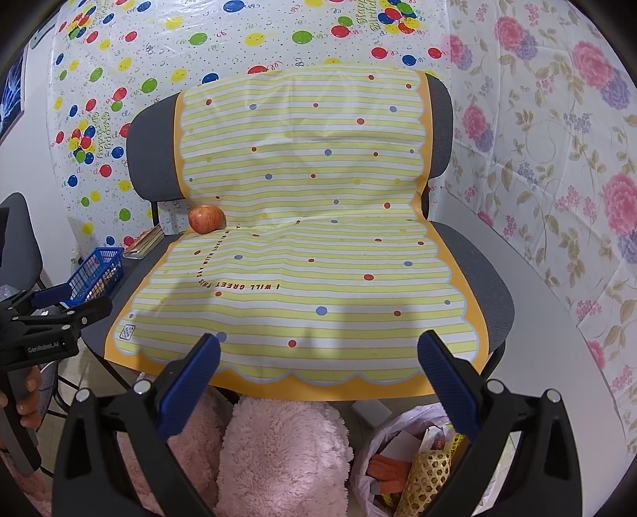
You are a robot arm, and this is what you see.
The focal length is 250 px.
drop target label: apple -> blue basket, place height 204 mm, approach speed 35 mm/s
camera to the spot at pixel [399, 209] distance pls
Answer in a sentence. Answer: I'd estimate 0.55 m.
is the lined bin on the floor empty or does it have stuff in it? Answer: It has stuff in it, filled up near the top.
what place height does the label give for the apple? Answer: The place height is 204 mm.
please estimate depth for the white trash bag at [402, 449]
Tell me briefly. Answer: Maybe 0.38 m.
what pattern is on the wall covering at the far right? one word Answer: Floral
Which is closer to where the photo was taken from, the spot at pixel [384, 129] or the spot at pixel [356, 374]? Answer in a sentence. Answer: The spot at pixel [356, 374] sits closer.
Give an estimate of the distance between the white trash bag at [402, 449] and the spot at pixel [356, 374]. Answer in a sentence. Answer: That's roughly 0.31 m.
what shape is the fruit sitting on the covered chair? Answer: It's round, roughly a sphere.
